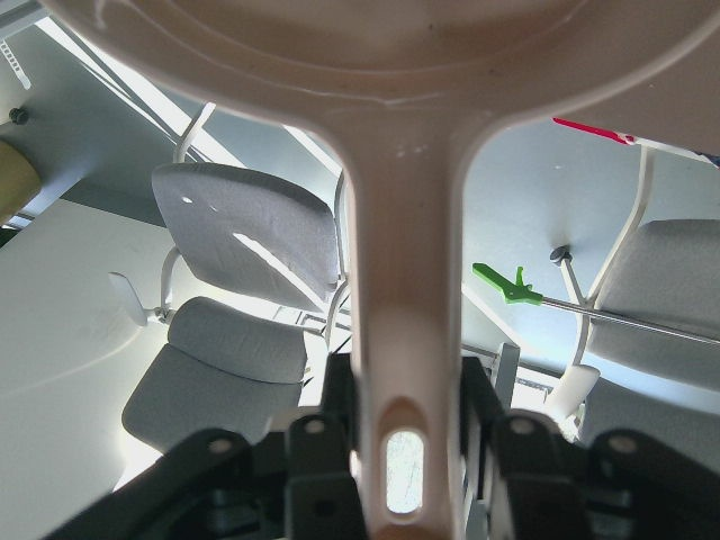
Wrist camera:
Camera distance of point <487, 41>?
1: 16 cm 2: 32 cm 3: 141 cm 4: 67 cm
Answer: 1
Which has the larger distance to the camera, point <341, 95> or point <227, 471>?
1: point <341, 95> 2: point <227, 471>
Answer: 1
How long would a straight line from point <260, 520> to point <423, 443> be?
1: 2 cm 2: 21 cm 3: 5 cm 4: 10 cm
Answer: 3
